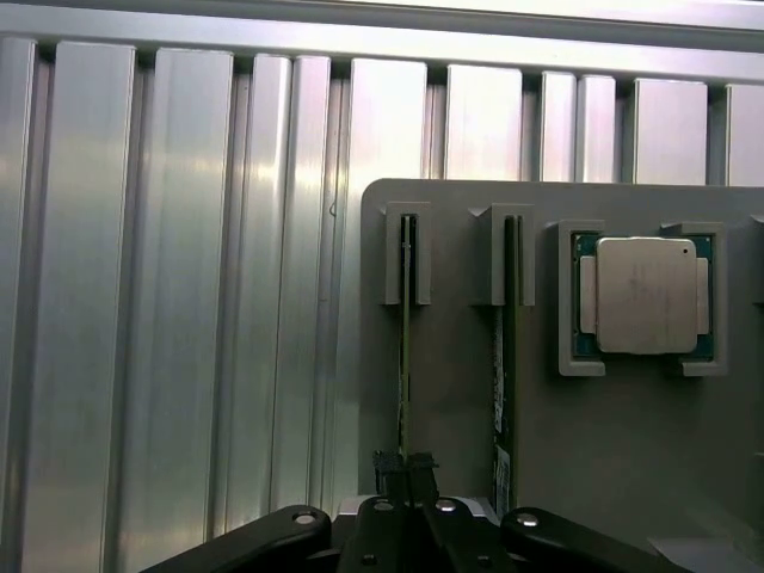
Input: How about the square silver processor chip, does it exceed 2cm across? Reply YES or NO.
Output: YES
